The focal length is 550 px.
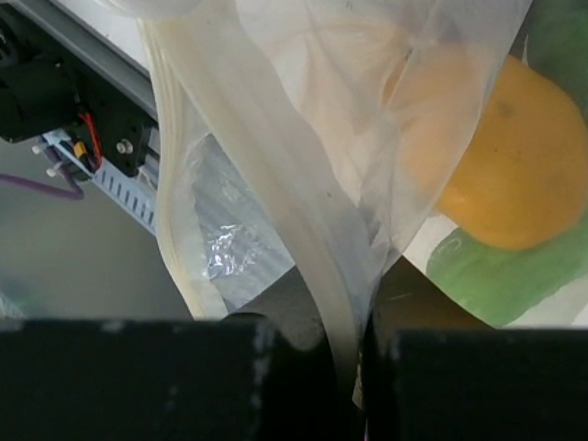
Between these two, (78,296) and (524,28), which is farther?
(78,296)

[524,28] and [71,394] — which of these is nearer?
[71,394]

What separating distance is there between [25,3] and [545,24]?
444 mm

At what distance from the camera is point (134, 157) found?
0.499 metres

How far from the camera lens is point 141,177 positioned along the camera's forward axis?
520mm

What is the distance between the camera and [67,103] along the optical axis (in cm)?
49.1

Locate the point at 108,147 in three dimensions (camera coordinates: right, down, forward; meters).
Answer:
(-0.171, -0.070, 0.516)

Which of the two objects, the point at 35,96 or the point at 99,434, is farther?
the point at 35,96

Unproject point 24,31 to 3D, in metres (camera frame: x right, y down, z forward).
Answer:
(-0.240, -0.169, 0.494)

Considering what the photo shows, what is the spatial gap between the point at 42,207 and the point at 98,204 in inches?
4.53

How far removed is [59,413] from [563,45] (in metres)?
0.306

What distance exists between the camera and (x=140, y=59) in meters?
0.457

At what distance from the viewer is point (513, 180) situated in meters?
0.260

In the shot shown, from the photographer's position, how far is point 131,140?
0.491m

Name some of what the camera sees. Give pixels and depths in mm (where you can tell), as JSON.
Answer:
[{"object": "zipper", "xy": [280, 222]}, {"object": "zip-top bag", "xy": [363, 56]}, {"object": "yellow pepper", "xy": [517, 158], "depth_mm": 258}]

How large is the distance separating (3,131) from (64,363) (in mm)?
469

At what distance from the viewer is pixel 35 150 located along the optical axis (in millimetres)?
592

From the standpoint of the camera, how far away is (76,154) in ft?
1.822
